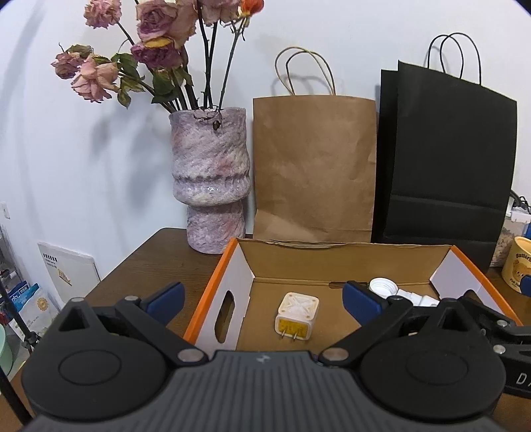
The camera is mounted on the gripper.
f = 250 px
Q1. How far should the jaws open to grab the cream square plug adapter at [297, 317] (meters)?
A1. 0.041 meters

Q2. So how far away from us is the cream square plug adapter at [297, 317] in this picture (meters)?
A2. 0.248 meters

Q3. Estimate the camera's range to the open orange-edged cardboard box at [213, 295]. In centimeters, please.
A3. 23.2 centimeters

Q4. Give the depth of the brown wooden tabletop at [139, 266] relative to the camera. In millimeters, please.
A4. 393 millimeters

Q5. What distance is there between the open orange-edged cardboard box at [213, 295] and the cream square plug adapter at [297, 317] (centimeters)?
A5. 9.2 centimeters

